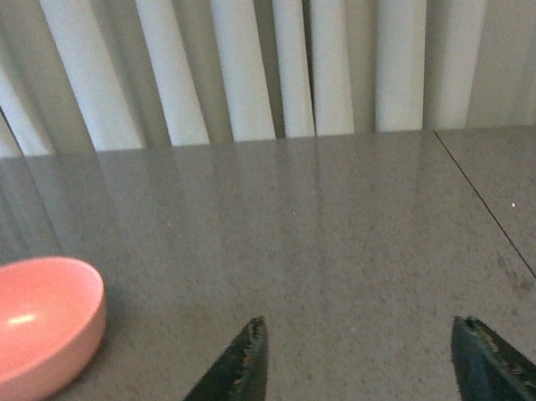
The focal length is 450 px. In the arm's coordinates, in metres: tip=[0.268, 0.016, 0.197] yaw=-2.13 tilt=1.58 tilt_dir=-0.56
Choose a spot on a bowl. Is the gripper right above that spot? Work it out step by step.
Bowl: pixel (19, 335)
Where the gripper would land: below the picture
Error right in the picture ≈ -0.257 m
Error up in the picture ≈ 0.198 m
Picture right, in the arm's axes = (cos(yaw), sin(yaw)) = (cos(-2.13), sin(-2.13)) = (-0.531, -0.848)
Picture up, in the arm's axes = (-sin(yaw), cos(yaw)) = (0.848, -0.531)
Move = error right * picture right + error up * picture up = -0.257 * (-0.531, -0.848) + 0.198 * (0.848, -0.531) = (0.304, 0.113) m
Goal = tip + move = (0.268, 0.016) + (0.304, 0.113) = (0.572, 0.129) m
Distance to move = sqrt(0.304^2 + 0.113^2) = 0.324 m
Lined up (within 0.02 m)? 0.324 >= 0.02, so no
